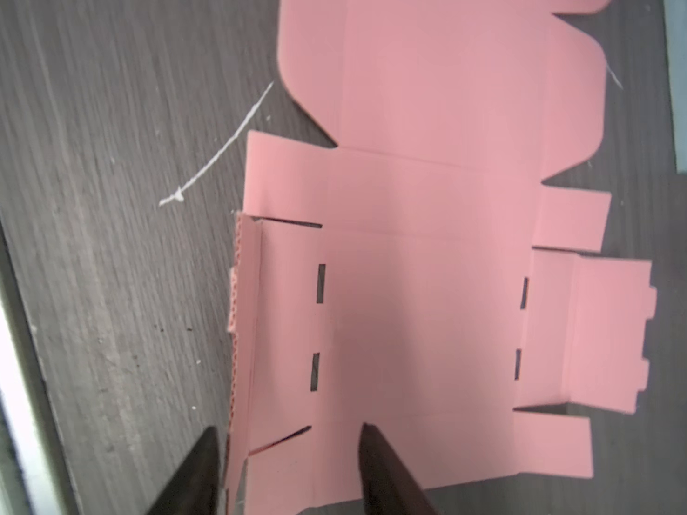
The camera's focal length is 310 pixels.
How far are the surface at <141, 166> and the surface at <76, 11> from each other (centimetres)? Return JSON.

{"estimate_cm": 6.5}

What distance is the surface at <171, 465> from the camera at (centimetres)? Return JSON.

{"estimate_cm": 14.1}

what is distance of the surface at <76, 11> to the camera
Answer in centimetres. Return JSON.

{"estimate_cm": 11.8}

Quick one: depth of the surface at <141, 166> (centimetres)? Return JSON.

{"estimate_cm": 13.0}

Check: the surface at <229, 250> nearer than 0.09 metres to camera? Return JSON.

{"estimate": false}

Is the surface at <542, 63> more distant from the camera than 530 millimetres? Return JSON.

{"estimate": false}

